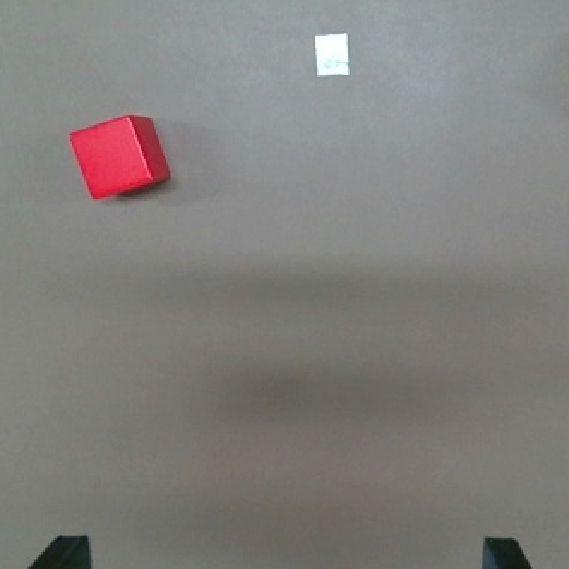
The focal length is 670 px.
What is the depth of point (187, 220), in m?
0.535
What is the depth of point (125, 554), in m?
0.609
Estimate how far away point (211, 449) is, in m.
0.582
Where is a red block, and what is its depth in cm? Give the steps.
Position in the image: (117, 153)
Opposite edges: (81, 169), (157, 143)
Apparent size = √((157 - 81)² + (169 - 143)²) = 80 px
Real size ≈ 5.8 cm
Depth = focal length · real size / apparent size = 670 · 5.8 / 80 = 48.6 cm
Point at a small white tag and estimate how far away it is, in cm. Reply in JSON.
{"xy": [331, 47], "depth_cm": 50.2}
